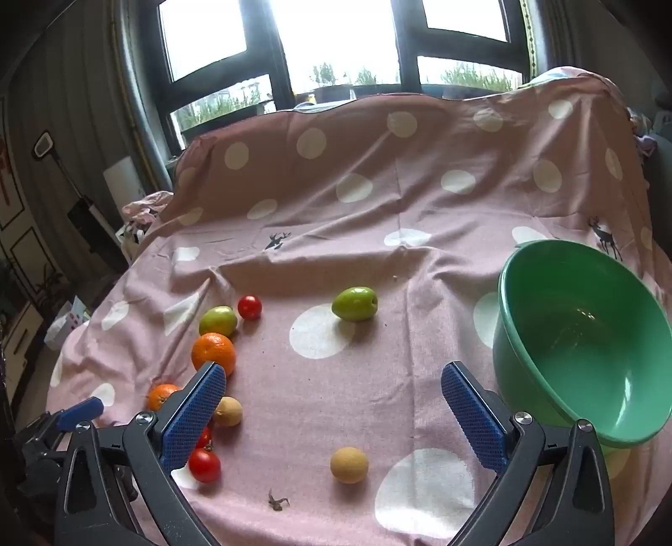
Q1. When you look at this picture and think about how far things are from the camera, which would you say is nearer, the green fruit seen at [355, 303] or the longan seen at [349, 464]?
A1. the longan

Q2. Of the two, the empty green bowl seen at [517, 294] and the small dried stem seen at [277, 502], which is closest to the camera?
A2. the small dried stem

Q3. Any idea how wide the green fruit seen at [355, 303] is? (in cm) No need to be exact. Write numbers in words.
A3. five centimetres

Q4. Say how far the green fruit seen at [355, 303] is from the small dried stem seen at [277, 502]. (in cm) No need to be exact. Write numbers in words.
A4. nineteen centimetres

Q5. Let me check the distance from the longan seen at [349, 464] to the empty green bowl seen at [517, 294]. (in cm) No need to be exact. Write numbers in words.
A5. twenty centimetres

